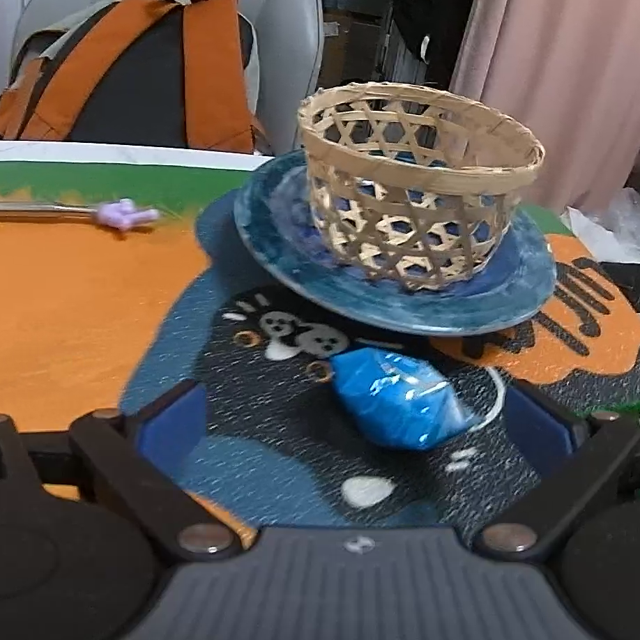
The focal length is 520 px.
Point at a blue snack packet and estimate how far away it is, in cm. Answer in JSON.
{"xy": [394, 408], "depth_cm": 16.5}
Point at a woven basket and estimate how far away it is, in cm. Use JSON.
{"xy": [419, 187], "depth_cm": 18.8}
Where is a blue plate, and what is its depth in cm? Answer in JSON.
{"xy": [432, 306], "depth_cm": 20.5}
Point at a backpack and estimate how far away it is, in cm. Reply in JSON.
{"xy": [132, 76], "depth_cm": 52.3}
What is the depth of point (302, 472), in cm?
16.9
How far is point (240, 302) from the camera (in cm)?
23.2
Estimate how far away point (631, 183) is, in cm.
175.2
